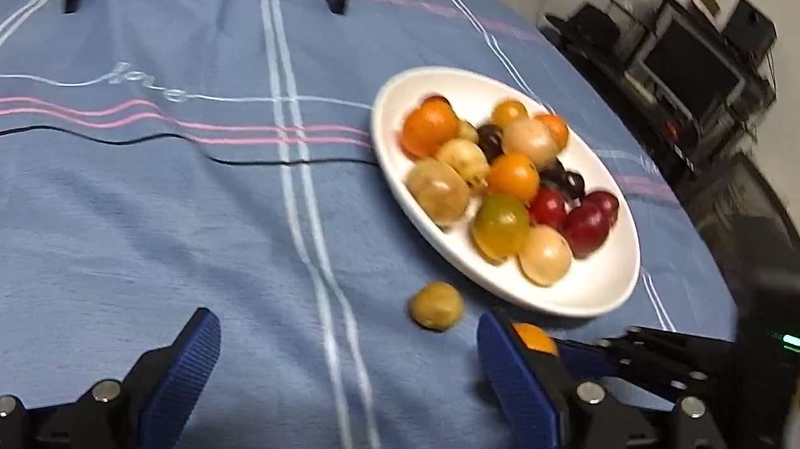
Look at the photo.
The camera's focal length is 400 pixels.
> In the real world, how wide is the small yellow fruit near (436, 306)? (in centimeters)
2.8 cm.
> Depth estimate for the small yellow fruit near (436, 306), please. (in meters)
0.201 m.
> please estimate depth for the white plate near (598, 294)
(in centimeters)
24.3 cm.
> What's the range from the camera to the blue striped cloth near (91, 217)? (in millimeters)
188 mm.
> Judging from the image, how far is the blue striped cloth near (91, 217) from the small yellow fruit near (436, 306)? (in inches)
7.7 in.
